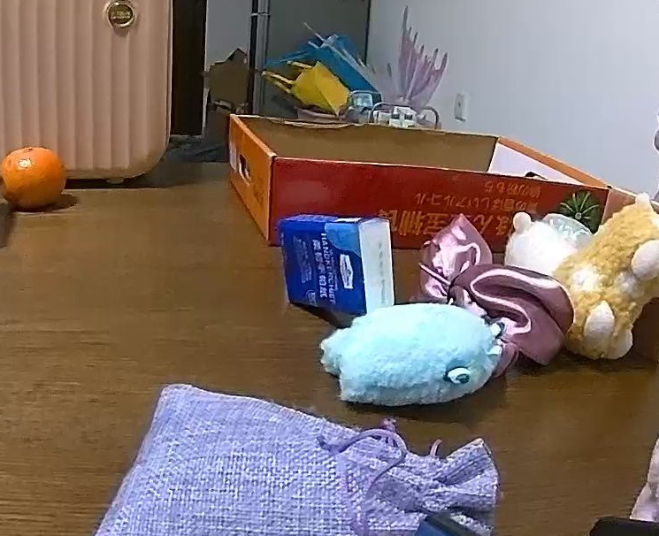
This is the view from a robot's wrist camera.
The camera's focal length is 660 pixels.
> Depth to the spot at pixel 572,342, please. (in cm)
39.0 cm.
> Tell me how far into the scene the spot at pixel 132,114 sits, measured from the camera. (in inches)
24.5 in.
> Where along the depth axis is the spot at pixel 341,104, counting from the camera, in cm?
271.5 cm.
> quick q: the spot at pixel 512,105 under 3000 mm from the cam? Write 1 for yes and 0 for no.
1
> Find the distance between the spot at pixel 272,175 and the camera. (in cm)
50.0 cm.
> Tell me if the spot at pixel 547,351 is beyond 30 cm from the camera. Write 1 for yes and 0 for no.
1
